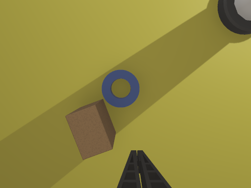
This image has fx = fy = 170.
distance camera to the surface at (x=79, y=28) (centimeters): 28
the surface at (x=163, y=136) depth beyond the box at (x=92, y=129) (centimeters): 8
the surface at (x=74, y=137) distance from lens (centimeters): 22
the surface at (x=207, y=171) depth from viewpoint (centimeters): 30
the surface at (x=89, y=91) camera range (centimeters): 29
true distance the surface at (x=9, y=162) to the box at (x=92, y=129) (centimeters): 19
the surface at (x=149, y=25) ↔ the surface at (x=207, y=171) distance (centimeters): 27
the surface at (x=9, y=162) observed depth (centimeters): 30
